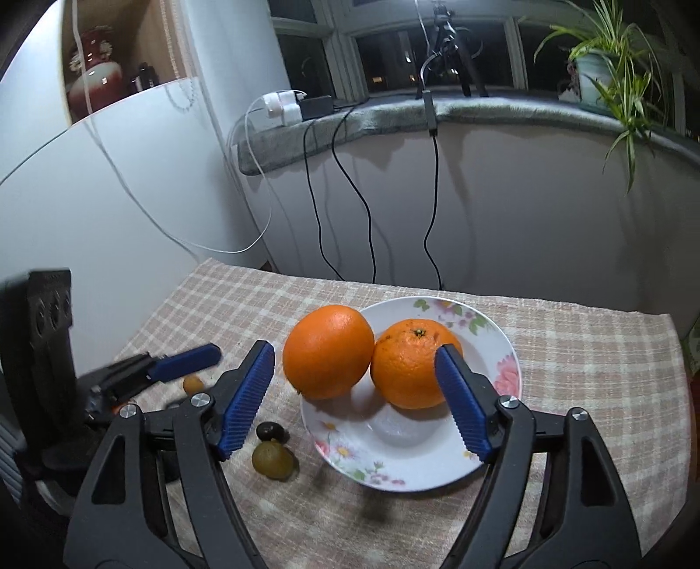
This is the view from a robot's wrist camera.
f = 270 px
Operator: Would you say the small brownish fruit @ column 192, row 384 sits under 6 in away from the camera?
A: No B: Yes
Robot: A
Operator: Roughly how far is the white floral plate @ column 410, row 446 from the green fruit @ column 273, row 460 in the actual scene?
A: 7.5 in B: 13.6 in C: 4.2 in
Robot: C
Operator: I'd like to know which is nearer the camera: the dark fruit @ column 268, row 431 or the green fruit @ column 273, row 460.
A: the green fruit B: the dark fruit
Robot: A
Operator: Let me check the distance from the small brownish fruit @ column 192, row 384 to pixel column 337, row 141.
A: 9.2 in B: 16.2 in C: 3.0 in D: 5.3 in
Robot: B
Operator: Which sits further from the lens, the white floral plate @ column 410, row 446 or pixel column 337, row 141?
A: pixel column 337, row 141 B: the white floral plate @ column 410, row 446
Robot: A
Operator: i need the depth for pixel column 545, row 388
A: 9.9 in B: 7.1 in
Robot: B
